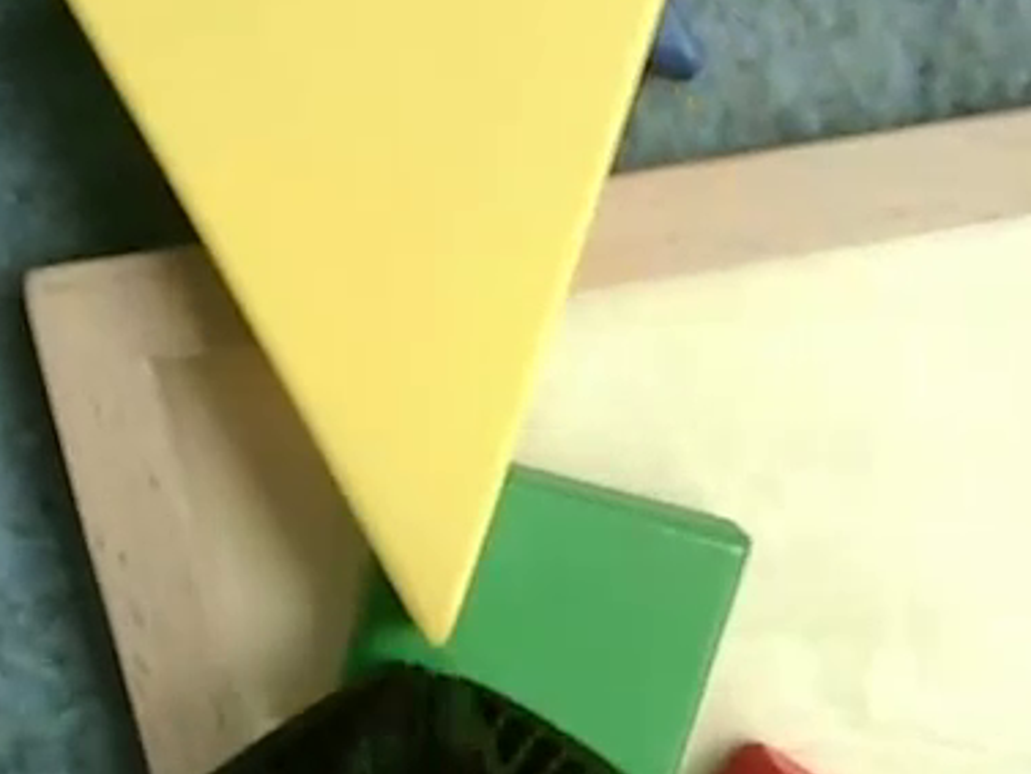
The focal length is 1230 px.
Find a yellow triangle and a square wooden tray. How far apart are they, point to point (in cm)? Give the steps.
Yellow triangle: pixel (384, 146), depth: about 10.1 cm
Square wooden tray: pixel (129, 534), depth: about 11.4 cm
Offset across the image: about 4.1 cm
Depth offset = 11.4 - 10.1 = 1.3 cm
Distance = sqrt(offset across the image^2 + depth offset^2) = sqrt(4.1^2 + 1.3^2) = 4.3 cm
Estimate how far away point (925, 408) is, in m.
0.131
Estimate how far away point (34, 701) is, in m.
0.124
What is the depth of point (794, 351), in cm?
12.7
